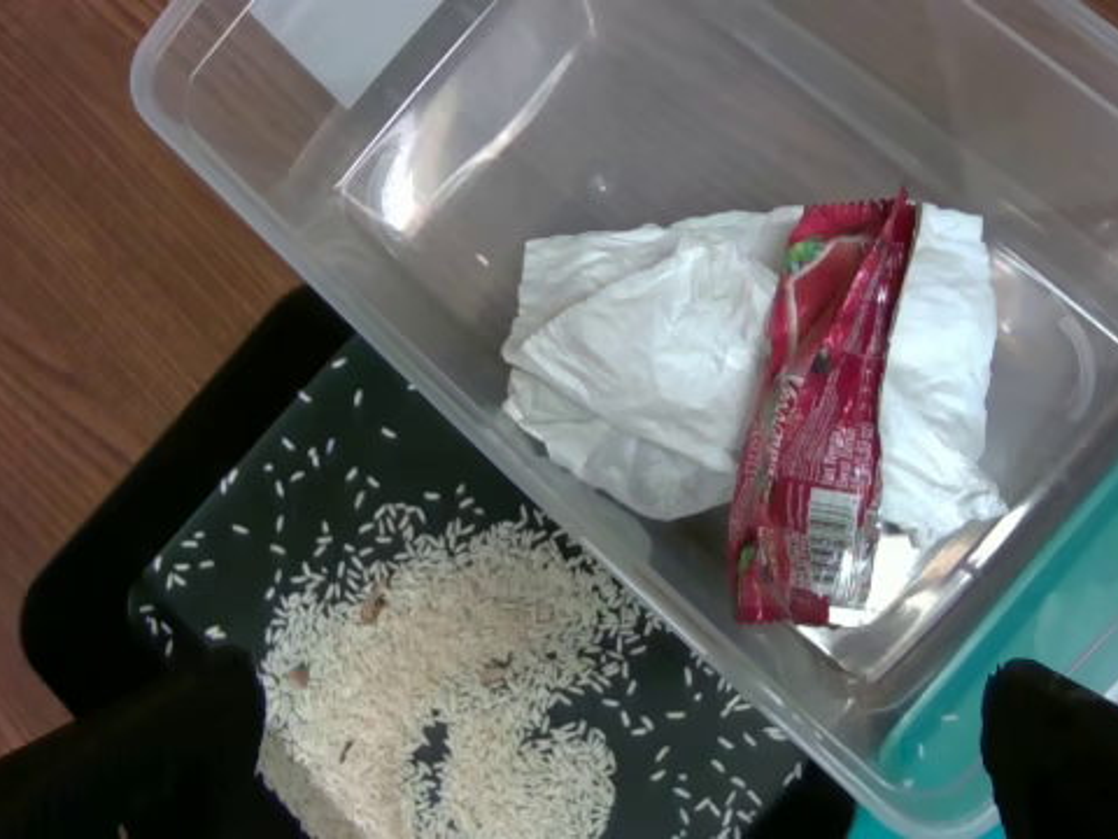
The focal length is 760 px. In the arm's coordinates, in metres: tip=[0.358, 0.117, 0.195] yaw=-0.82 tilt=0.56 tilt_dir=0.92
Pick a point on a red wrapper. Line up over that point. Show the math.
Red wrapper: pixel (802, 525)
Where the gripper would land: (661, 590)
Gap right in the picture ≈ 0.041 m
Gap up in the picture ≈ 0.016 m
Picture right, in the arm's axes = (cos(yaw), sin(yaw)) = (cos(-0.82), sin(-0.82)) = (0.682, -0.731)
Picture up, in the arm's axes = (-sin(yaw), cos(yaw)) = (0.731, 0.682)
Move = gap right × picture right + gap up × picture up = 0.041 × (0.682, -0.731) + 0.016 × (0.731, 0.682) = (0.040, -0.019) m
New position = tip + move = (0.358, 0.117) + (0.040, -0.019) = (0.398, 0.098) m
Length of the move = √(0.040² + (-0.019)²) = 0.044 m
Already lined up (within 0.02 m)? 0.044 ≥ 0.02, so no
